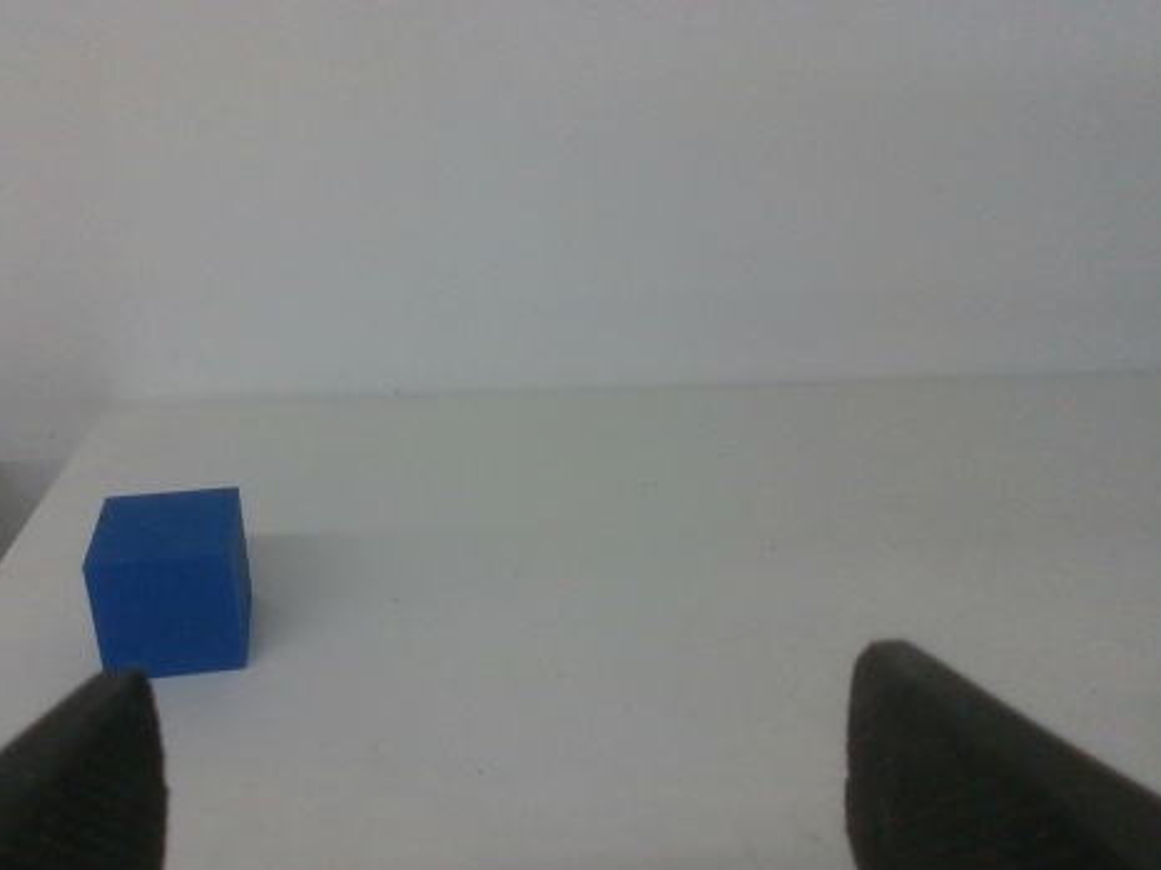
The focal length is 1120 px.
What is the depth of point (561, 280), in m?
0.63
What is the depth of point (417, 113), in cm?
58.7
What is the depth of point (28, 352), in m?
0.65
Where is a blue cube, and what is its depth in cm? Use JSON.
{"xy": [165, 559], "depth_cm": 39.5}
